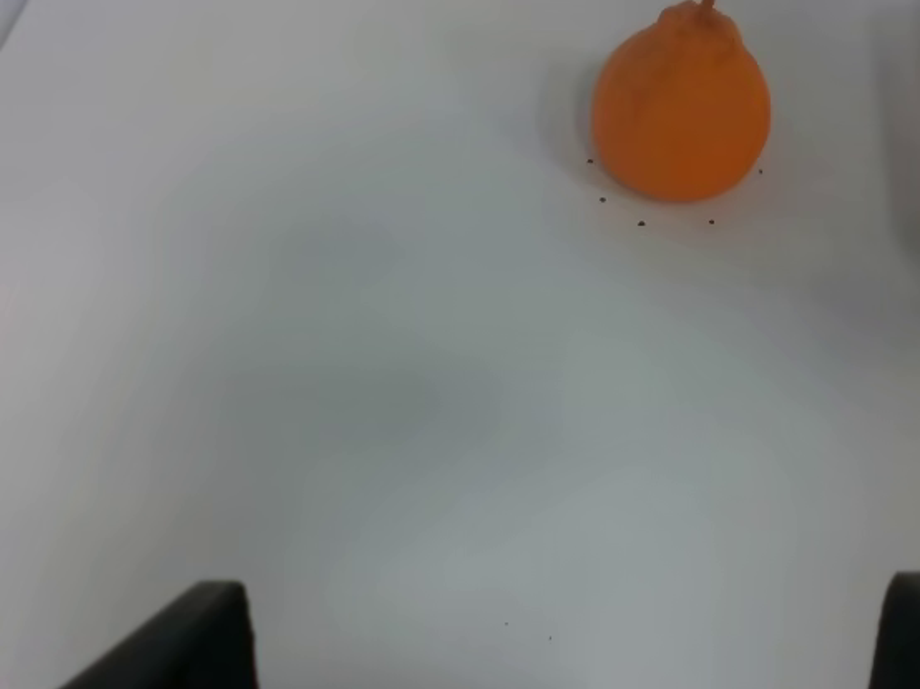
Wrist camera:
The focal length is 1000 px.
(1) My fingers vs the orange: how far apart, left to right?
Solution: Probably 5.9 centimeters right.
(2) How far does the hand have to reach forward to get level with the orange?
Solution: The orange is 34.1 centimeters ahead.
